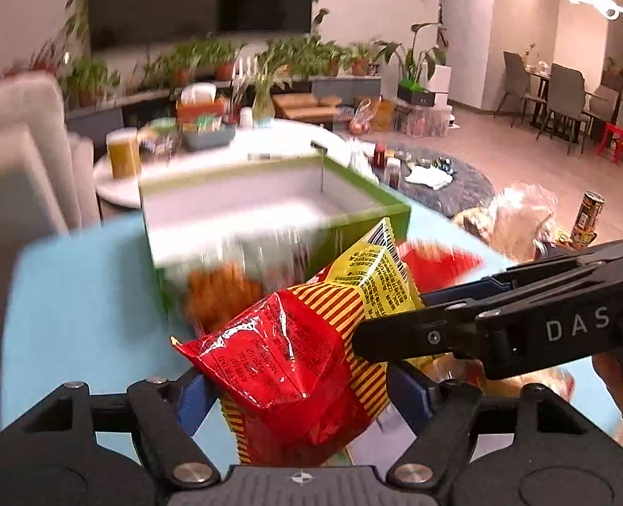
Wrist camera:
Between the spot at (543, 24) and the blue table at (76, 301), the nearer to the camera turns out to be the blue table at (76, 301).
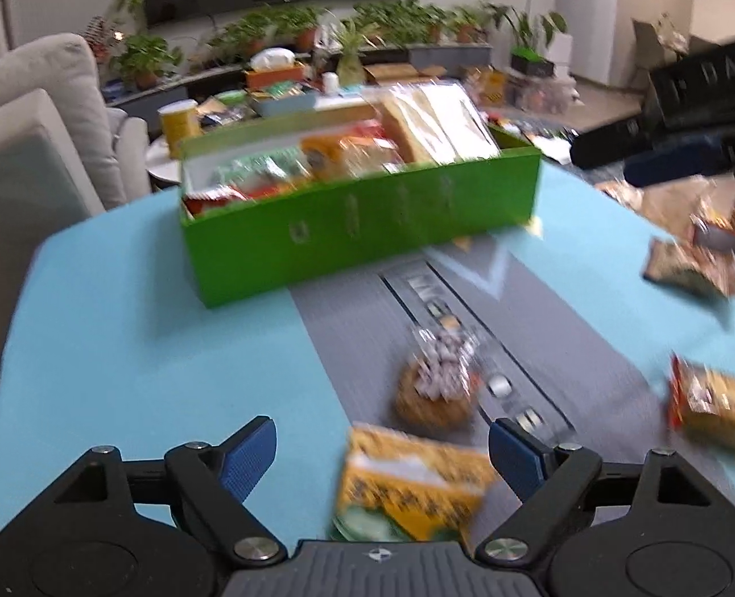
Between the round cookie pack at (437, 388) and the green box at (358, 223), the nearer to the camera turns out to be the round cookie pack.
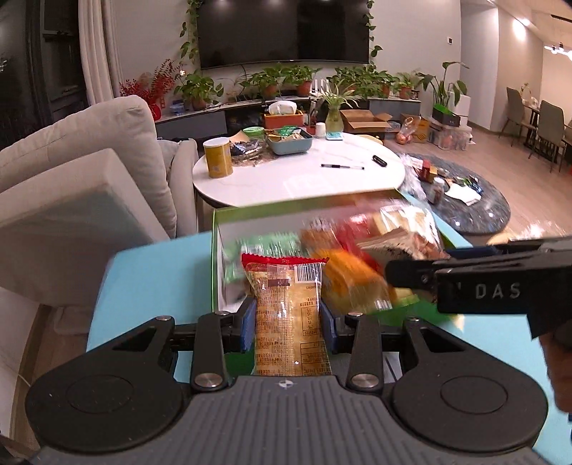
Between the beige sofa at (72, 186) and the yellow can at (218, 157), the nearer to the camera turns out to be the beige sofa.
